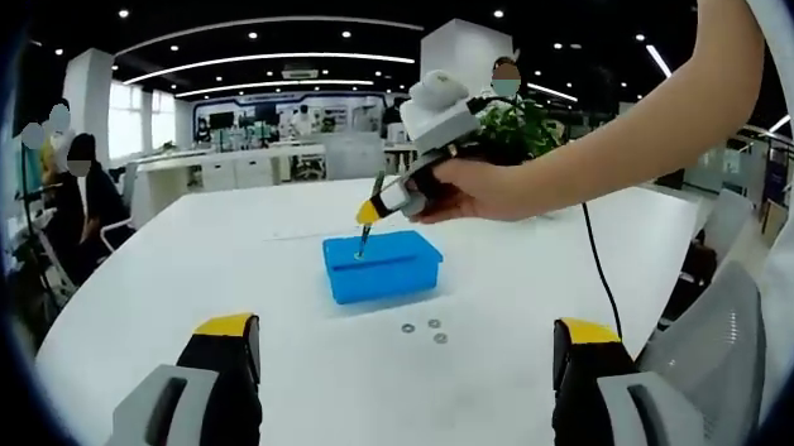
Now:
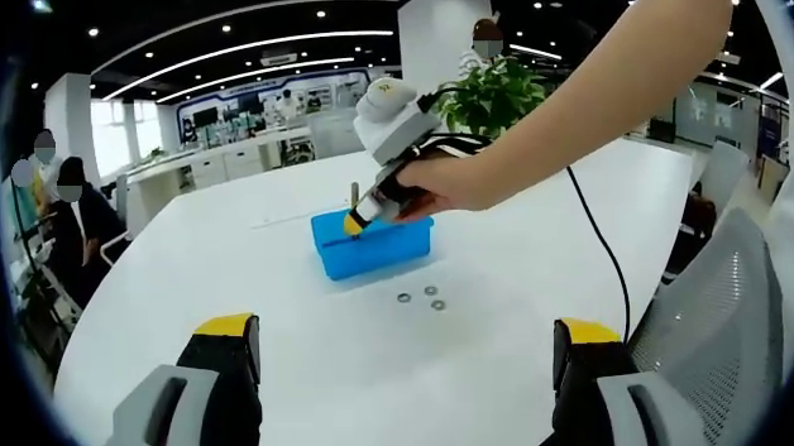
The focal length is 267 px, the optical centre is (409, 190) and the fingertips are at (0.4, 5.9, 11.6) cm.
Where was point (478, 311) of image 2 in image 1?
[480, 346]
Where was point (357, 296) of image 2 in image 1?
[361, 322]
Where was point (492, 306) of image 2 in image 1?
[494, 342]
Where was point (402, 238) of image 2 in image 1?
[411, 269]
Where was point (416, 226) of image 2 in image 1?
[426, 259]
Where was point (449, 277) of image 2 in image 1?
[454, 311]
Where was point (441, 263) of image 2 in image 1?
[447, 297]
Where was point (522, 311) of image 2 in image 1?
[523, 348]
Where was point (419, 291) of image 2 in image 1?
[423, 323]
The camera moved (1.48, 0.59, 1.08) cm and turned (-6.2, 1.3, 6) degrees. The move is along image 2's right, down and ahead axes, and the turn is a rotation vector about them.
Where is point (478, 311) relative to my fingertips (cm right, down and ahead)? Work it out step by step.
Same point in image 1: (480, 346)
Lens distortion: too large to triangulate
Depth by eye ≈ 26.7 cm
Right of the camera ≈ 7.6 cm
Down from the camera ≈ 13.4 cm
From the fingertips = (right, down, depth) - fingertips = (7.6, 13.4, 26.7) - (0.4, 5.9, 11.6) = (7.2, 7.5, 15.1) cm
Is that point where the fingertips would close? no
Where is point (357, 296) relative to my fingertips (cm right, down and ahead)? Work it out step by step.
Same point in image 1: (361, 322)
Lens distortion: too large to triangulate
Depth by eye ≈ 30.8 cm
Right of the camera ≈ -6.5 cm
Down from the camera ≈ 13.2 cm
From the fingertips = (right, down, depth) - fingertips = (-6.5, 13.2, 30.8) - (0.4, 5.9, 11.6) = (-6.9, 7.3, 19.2) cm
Is that point where the fingertips would close? no
